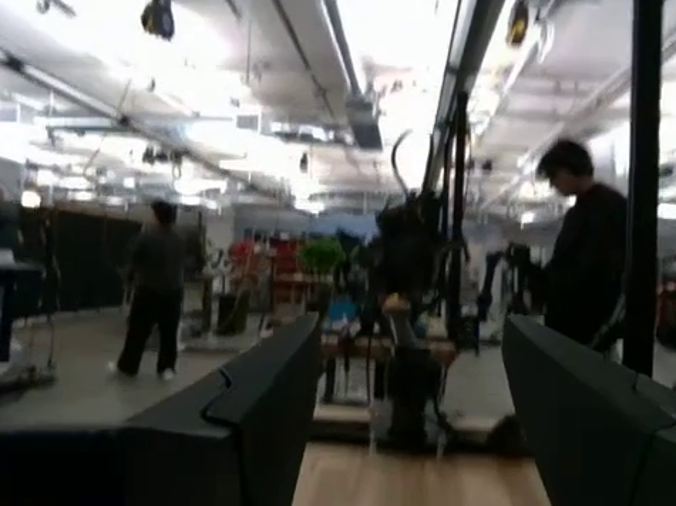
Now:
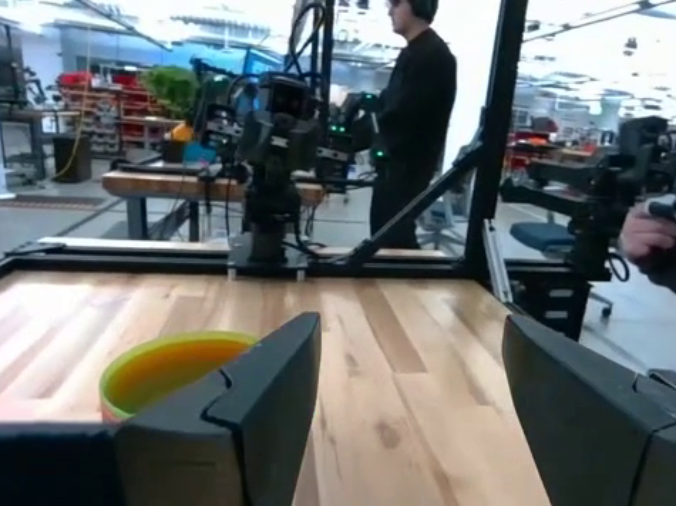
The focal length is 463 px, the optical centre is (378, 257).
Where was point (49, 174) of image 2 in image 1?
[212, 327]
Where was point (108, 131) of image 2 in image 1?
[263, 289]
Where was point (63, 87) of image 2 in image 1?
[232, 254]
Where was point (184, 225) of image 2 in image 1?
[322, 377]
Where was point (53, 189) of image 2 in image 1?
[213, 341]
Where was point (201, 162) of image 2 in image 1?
[342, 322]
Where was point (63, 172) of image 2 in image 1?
[223, 325]
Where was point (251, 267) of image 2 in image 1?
[391, 441]
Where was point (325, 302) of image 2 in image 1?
[465, 483]
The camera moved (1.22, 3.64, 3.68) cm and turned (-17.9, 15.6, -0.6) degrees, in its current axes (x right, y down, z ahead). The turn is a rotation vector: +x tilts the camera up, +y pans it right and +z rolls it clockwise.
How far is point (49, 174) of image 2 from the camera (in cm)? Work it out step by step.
In image 1: (212, 327)
Lens distortion: small
Without the rotation = (212, 327) rotated by (17.9, -15.6, 0.6) degrees = (48, 177)
Disparity in y = 177 - 174 = 3 px, too small to triangulate
Depth by eye ≈ 462.8 cm
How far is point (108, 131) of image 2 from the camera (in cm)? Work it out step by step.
In image 1: (263, 289)
Lens distortion: small
Without the rotation = (263, 289) rotated by (17.9, -15.6, 0.6) degrees = (109, 134)
Disparity in y = 134 - 131 = 3 px, too small to triangulate
Depth by eye ≈ 463.3 cm
